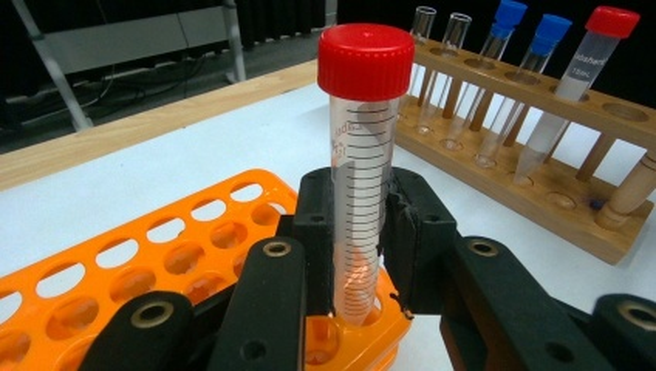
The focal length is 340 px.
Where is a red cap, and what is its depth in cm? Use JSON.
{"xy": [365, 50], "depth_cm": 5.8}
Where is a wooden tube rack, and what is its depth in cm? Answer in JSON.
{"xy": [554, 201], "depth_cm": 23.7}
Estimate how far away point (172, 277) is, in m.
0.144
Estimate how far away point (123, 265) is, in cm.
14.7
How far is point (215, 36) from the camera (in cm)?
161.8
